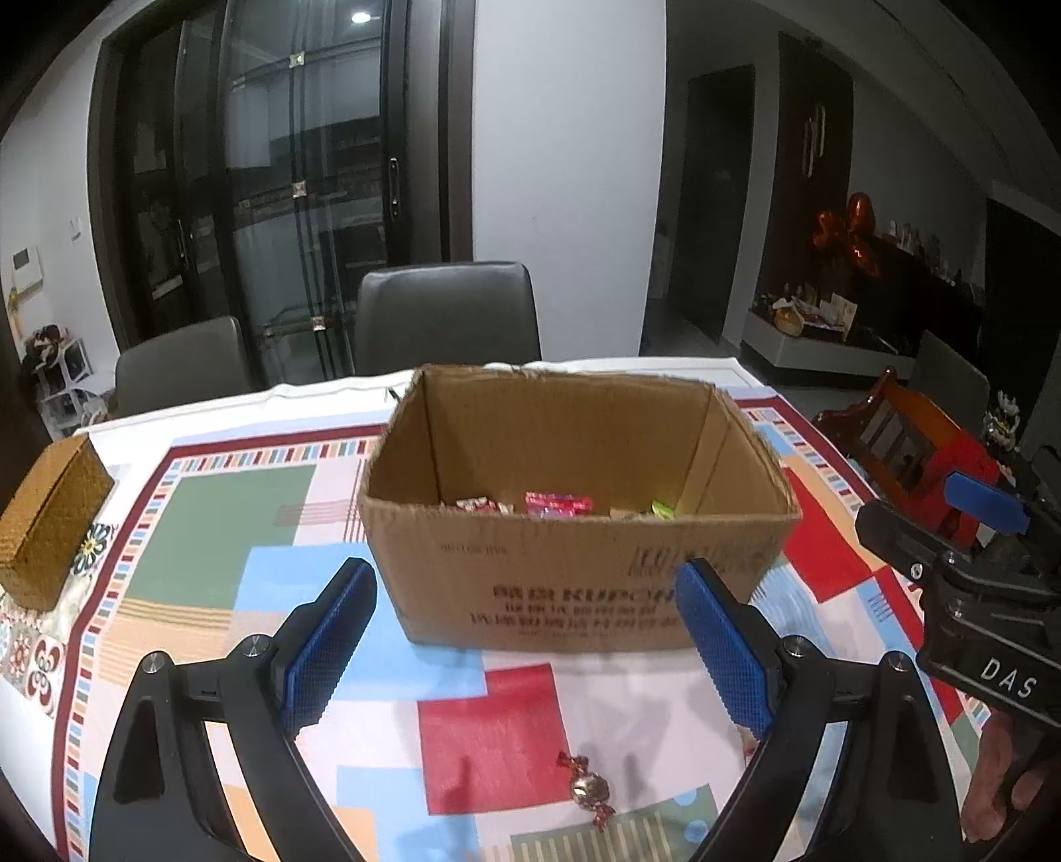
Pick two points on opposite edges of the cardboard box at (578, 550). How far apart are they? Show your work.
True span ≈ 19.9 cm
Edges: (574, 651), (586, 374)
Span in the image = √((586 − 574)² + (651 − 374)²) = 277 px
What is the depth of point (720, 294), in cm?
252.5
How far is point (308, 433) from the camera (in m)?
0.488
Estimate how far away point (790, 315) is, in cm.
183.4
